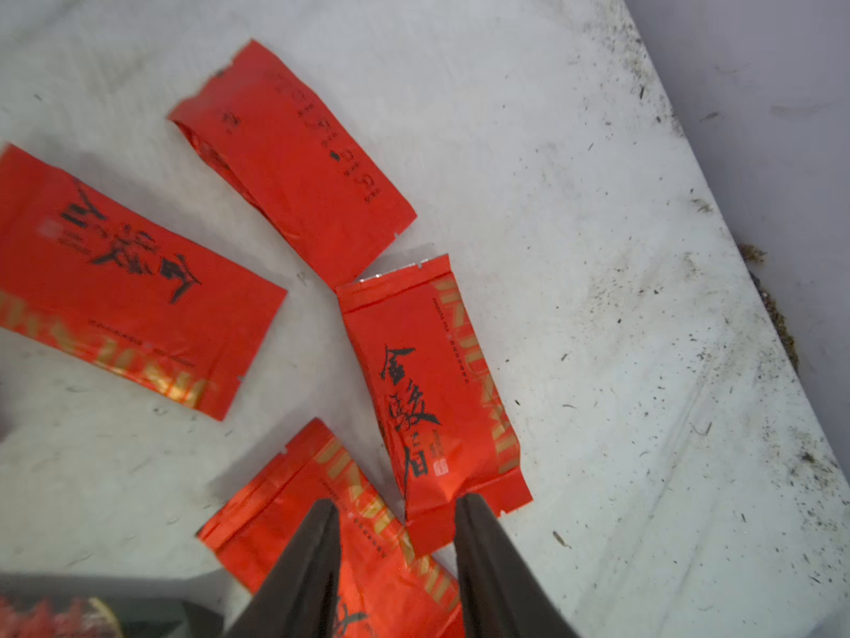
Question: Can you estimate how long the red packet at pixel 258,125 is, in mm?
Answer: 102 mm.

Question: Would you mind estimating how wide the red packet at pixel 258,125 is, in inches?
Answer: 2.1 in.

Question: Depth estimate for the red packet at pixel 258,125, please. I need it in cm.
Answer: 14.8 cm.

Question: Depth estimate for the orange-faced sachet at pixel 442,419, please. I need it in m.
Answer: 0.143 m.

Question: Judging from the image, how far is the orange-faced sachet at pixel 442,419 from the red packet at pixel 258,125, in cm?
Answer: 13.5 cm.

